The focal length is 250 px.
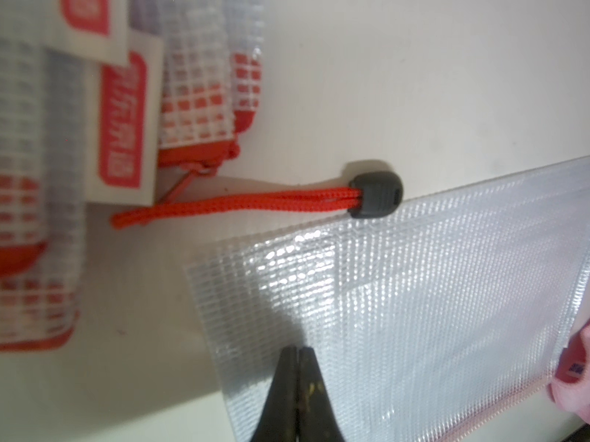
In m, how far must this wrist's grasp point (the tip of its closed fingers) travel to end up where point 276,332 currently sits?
0.015

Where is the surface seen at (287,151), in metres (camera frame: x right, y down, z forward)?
(-0.002, -0.018, 0.070)

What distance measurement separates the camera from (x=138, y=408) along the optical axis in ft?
0.264

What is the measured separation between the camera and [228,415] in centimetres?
9.5

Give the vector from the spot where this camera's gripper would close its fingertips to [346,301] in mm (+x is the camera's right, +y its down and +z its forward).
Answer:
(19, -20, 3)

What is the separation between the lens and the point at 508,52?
0.086 metres

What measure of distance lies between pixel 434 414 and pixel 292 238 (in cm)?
16.1

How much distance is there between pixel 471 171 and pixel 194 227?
0.104 meters

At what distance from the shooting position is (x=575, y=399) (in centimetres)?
21.4

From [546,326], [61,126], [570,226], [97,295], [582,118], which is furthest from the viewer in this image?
[546,326]

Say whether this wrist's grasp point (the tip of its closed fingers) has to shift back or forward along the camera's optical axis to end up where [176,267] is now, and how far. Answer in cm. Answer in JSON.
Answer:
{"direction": "back", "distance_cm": 2.6}

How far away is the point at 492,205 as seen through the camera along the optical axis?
11.0 cm

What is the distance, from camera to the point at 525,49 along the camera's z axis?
8.8 cm

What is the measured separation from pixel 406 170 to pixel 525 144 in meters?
0.063

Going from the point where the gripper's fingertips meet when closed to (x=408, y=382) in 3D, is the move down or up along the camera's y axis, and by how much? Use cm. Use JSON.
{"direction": "down", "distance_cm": 3.2}

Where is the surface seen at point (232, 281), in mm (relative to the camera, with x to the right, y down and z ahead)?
(-20, 18, 78)

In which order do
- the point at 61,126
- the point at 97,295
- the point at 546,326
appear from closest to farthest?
the point at 61,126 → the point at 97,295 → the point at 546,326

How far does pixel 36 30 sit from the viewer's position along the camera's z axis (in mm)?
40

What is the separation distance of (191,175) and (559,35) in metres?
0.141

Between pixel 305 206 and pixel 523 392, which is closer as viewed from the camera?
pixel 305 206

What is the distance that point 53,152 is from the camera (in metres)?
0.045

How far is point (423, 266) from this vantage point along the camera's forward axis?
107 millimetres

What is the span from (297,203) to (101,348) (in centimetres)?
6.7

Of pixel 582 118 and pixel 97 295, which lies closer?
pixel 97 295

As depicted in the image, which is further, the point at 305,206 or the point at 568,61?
the point at 568,61

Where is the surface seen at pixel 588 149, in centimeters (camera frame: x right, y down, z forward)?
(14.8, -3.4, 12.2)

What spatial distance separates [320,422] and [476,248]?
0.338ft
